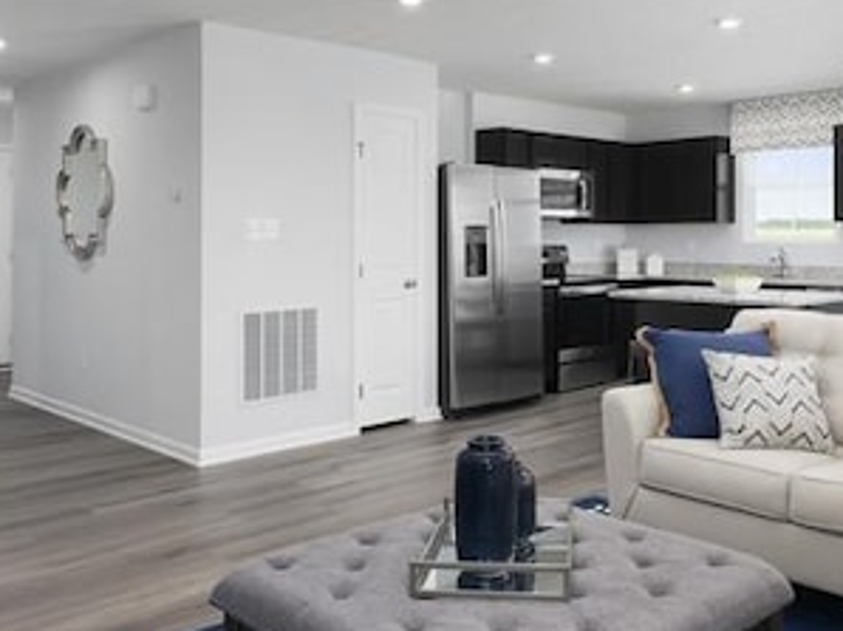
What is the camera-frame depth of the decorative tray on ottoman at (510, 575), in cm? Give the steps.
Opposite edges: (409, 560), (575, 561)
Physical size parallel to the image plane ≈ 38.5 cm
Size in the image = √((575 − 409)² + (561 − 560)²) = 166 px
Focal length ≈ 910 px
Depth = focal length × physical size / size in the image = 910 × 38.5 / 166 = 211.1 cm
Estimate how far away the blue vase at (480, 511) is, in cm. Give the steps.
Opposite edges: (484, 434), (484, 588)
Physical size parallel to the image plane ≈ 36.4 cm
Size in the image = 588 − 434 = 154 px
Depth = focal length × physical size / size in the image = 910 × 36.4 / 154 = 215.1 cm
